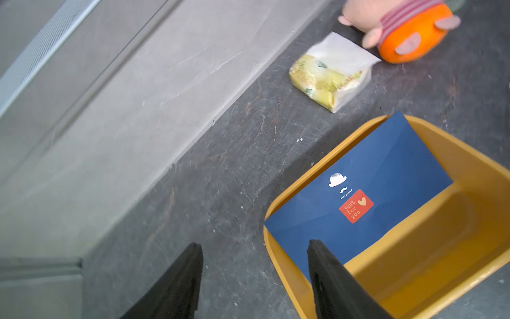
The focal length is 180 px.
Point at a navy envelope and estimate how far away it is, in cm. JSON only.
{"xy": [390, 166], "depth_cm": 21.2}
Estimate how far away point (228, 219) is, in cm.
34.6
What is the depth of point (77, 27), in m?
0.280
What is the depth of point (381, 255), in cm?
22.1
